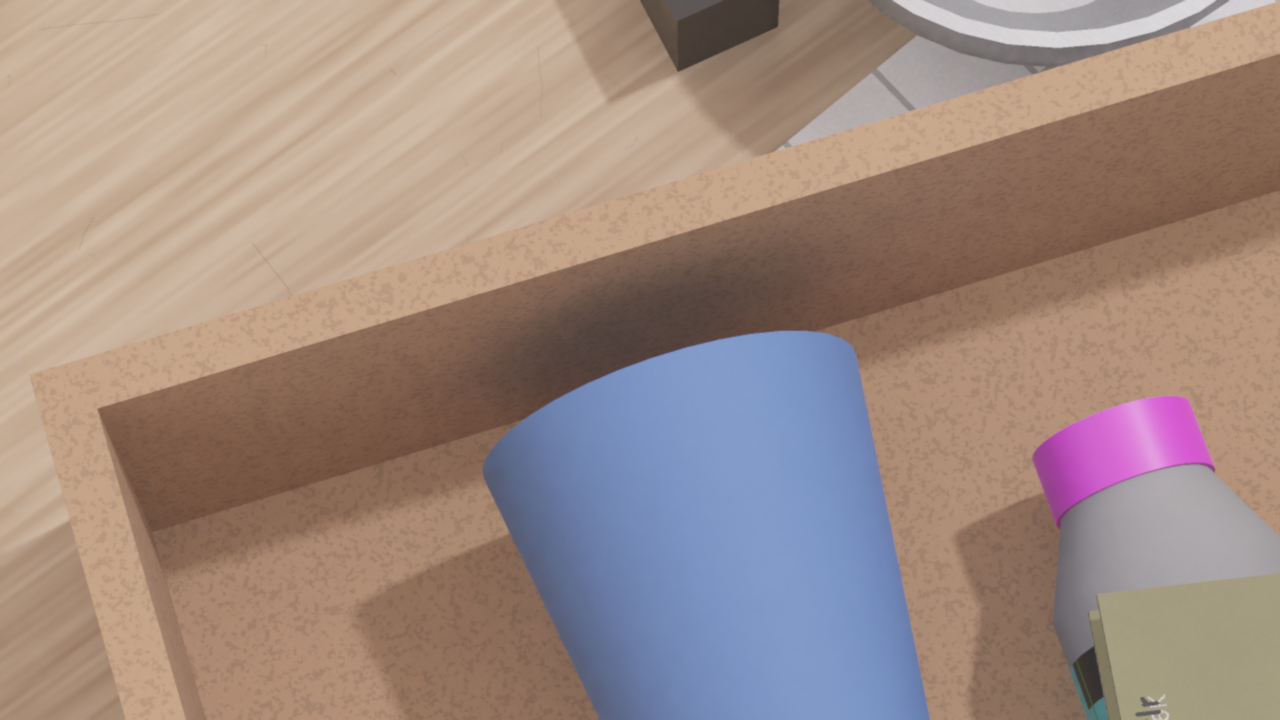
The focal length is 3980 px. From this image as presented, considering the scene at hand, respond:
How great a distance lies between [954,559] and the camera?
0.73 metres

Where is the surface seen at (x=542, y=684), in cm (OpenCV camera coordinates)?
(-1.8, 5.9, 72.4)

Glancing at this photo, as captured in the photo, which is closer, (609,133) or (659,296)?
(659,296)

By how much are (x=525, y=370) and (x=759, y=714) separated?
0.09 metres

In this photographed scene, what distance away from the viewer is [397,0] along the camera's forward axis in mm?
774

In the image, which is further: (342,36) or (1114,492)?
(342,36)

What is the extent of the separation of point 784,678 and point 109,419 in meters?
0.12

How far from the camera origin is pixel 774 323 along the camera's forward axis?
734mm

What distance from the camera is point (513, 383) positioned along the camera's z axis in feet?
2.36

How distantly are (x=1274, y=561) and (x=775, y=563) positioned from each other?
92mm

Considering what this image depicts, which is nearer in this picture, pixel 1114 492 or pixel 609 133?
pixel 1114 492

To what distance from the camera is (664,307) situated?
2.319 feet

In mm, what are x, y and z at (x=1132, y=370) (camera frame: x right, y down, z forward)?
(92, 2, 742)

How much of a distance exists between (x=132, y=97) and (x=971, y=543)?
183 mm

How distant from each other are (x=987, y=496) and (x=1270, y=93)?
92 millimetres

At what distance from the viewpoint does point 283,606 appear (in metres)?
0.73

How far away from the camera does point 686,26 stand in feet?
2.46

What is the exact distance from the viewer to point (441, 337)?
27.00 inches

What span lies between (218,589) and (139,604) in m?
0.08

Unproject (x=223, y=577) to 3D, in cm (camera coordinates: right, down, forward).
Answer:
(-7.6, 4.0, 73.1)

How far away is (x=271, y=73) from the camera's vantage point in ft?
2.52
